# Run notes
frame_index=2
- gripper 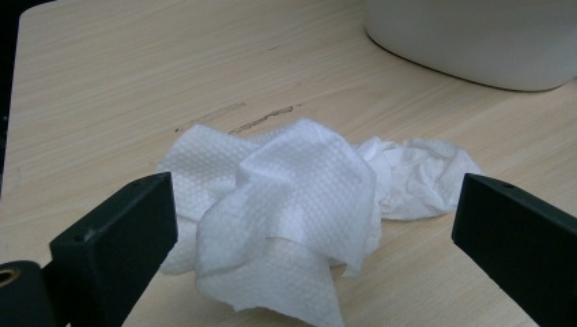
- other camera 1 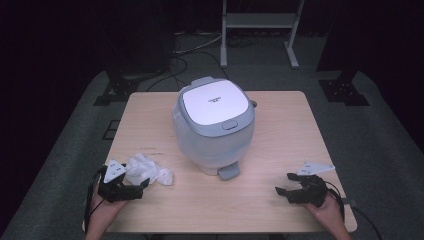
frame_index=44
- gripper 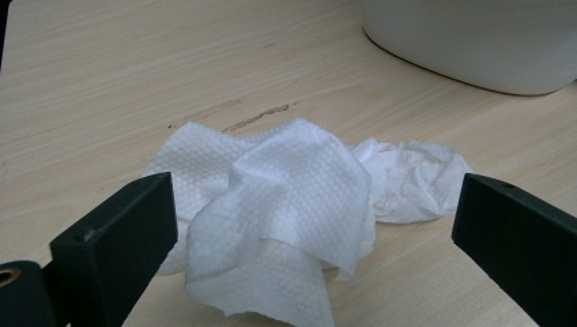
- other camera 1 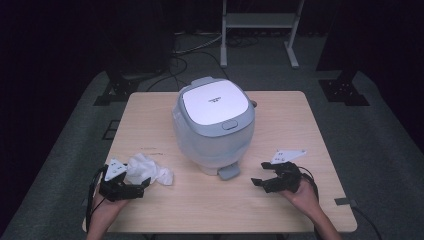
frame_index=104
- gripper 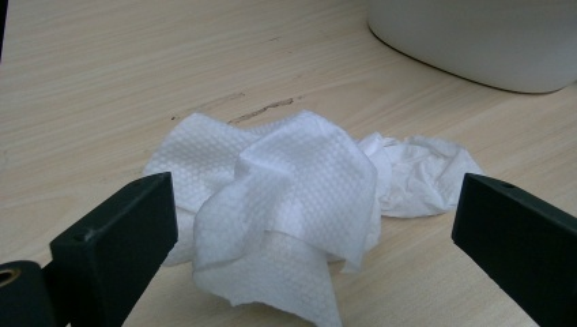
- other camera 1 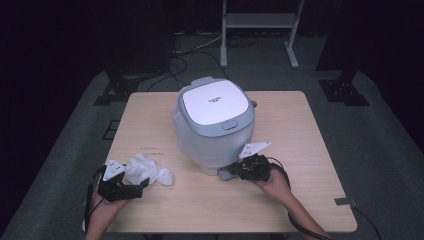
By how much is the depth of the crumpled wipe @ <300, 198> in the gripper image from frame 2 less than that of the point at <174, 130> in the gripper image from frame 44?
6.2 cm

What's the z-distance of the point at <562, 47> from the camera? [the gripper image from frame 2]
18.6 cm

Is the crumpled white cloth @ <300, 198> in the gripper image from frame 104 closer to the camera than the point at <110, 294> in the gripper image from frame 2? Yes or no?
no

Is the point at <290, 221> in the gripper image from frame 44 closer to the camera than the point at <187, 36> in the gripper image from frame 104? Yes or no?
yes

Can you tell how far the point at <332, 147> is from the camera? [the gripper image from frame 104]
14.1 cm

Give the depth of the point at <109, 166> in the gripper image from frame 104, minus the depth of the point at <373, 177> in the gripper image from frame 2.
4.6 cm

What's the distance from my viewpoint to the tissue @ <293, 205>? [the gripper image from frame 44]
14.9 cm

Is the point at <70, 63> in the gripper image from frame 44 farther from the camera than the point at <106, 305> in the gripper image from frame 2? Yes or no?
yes

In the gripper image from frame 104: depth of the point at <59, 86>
24.1 cm

